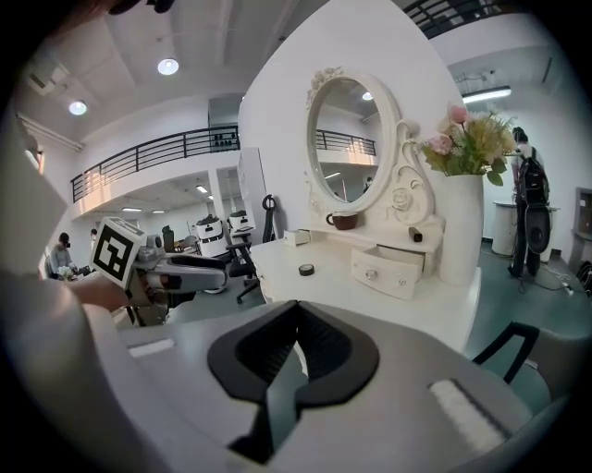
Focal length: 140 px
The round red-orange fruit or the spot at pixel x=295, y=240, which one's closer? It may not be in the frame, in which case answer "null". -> null
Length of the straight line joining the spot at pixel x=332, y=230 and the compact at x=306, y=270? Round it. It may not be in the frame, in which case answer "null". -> 22 centimetres
